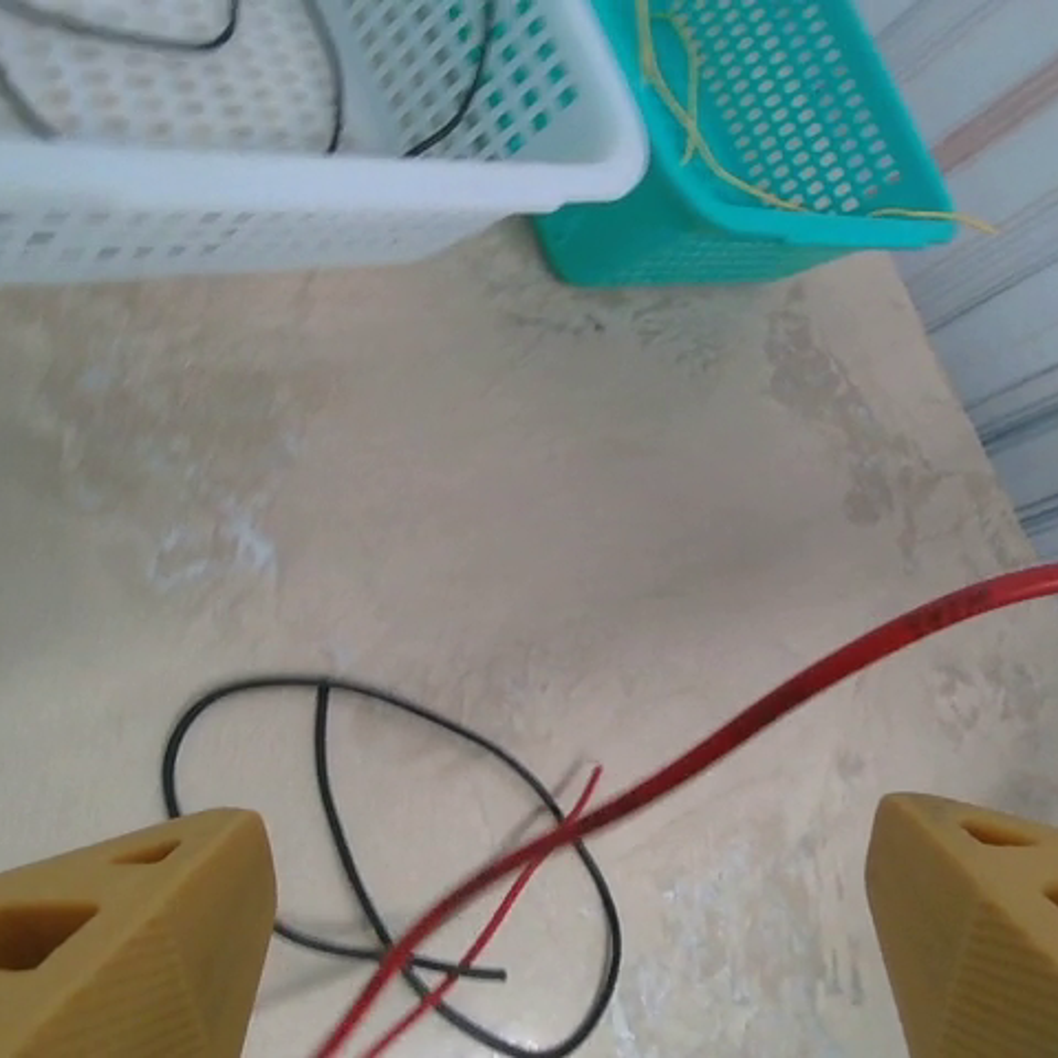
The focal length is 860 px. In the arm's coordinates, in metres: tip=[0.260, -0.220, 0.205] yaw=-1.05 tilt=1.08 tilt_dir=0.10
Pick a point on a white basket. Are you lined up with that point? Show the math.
White basket: pixel (190, 166)
Where the gripper would land, going straight down: (136, 909)
Gap right in the picture ≈ -0.046 m, after correcting for the viewing angle (in raw pixels, the point is right of the landing spot)
Gap up in the picture ≈ 0.149 m
Picture right, in the arm's axes = (cos(yaw), sin(yaw)) = (cos(-1.05), sin(-1.05)) = (0.498, -0.867)
Picture up, in the arm's axes = (-sin(yaw), cos(yaw)) = (0.867, 0.498)
Move = gap right × picture right + gap up × picture up = -0.046 × (0.498, -0.867) + 0.149 × (0.867, 0.498) = (0.106, 0.114) m
Target = tip + move = (0.260, -0.220) + (0.106, 0.114) = (0.366, -0.106) m
Length of the move = √(0.106² + 0.114²) = 0.156 m
Lined up (within 0.02 m)? 0.156 ≥ 0.02, so no
